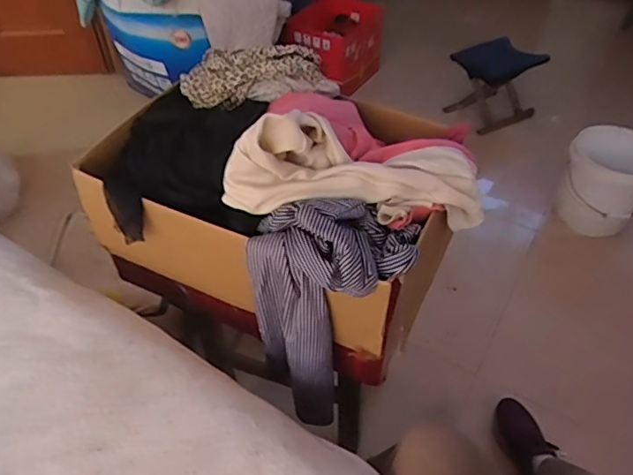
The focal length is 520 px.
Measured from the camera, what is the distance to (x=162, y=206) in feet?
2.10

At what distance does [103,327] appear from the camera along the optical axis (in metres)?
0.65

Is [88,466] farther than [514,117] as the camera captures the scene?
No

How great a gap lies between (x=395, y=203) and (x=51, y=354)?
1.427ft

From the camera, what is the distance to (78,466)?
515mm

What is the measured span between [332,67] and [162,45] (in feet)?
2.14

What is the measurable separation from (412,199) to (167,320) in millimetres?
616

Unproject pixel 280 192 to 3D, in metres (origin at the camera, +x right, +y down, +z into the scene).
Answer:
(-0.042, -0.053, 0.611)

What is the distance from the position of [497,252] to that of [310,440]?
43.27 inches

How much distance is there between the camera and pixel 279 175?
61.3 cm

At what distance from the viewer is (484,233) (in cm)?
155.0

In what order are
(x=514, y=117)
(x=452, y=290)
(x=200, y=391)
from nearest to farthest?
(x=200, y=391), (x=452, y=290), (x=514, y=117)

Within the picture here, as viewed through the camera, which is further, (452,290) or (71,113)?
(71,113)

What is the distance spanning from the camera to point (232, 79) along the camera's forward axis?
2.441 ft

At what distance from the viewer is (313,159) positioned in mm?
648

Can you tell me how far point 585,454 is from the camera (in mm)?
1270

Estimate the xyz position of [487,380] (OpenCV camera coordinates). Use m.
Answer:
(0.423, 0.352, 1.276)

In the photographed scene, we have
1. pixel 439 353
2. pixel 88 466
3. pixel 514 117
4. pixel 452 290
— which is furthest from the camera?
pixel 514 117

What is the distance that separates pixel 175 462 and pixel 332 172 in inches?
14.01

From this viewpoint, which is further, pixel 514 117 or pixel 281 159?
pixel 514 117

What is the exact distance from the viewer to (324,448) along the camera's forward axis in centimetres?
57.9

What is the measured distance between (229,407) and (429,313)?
31.99 inches

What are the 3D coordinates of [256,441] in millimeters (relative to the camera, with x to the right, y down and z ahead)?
(-63, 215, 552)
